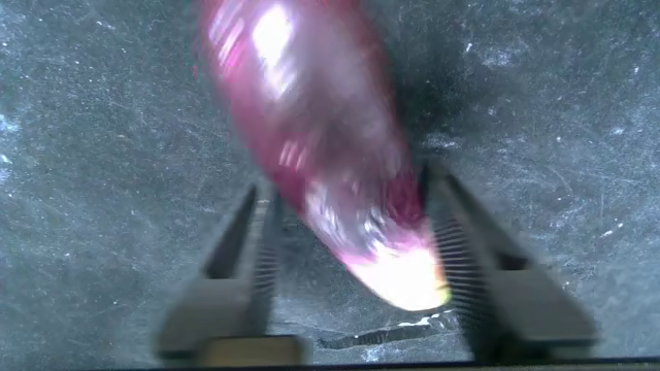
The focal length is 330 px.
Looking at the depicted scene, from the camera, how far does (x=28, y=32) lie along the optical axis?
3.95 inches

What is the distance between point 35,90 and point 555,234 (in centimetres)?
22.1

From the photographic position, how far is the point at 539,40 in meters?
0.111

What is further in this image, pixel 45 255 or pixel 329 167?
pixel 45 255

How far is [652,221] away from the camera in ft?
0.519

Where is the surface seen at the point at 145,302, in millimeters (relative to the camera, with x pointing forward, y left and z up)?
(168, 90, -60)

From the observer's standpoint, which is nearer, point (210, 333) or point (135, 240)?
point (210, 333)

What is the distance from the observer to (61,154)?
12.2cm

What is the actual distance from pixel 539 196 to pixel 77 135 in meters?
0.188

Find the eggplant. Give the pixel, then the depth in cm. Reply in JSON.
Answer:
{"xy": [320, 155], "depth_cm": 9.4}

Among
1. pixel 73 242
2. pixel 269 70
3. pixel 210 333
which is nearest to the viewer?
pixel 210 333

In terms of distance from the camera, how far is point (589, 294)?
0.613 feet

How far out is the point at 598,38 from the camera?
0.366ft

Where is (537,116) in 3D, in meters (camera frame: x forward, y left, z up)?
(0.126, -0.082, 0.026)

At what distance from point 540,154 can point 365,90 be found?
0.090m

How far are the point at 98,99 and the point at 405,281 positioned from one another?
0.405 ft

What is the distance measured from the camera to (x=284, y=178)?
0.100 m

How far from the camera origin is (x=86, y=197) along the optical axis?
0.435 ft
